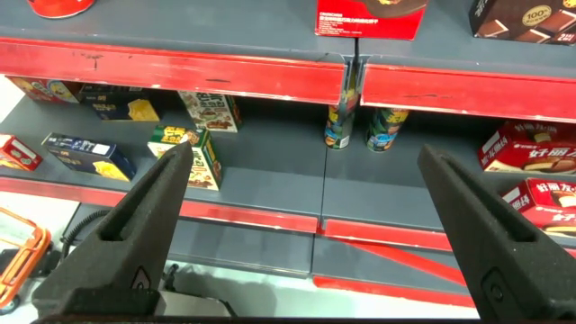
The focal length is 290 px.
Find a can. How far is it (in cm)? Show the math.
Pixel: (389, 118)
Endpoints: (372, 121), (397, 134)
Apparent size = √((397 - 372)² + (134 - 121)²) = 28 px
Actual size ≈ 6.2 cm
Depth = focal length × actual size / apparent size = 290 × 6.2 / 28 = 64.2 cm
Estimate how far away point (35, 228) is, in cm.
98.7
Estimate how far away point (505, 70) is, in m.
0.270
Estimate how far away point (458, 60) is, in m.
0.273
